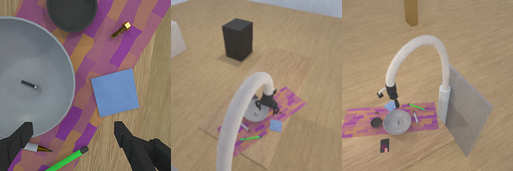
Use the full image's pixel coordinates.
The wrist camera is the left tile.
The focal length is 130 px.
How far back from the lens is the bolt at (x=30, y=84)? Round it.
22 centimeters

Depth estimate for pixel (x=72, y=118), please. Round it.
25 centimeters

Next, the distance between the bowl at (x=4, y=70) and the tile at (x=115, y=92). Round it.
20 centimeters

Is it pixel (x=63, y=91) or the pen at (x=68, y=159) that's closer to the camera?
pixel (x=63, y=91)

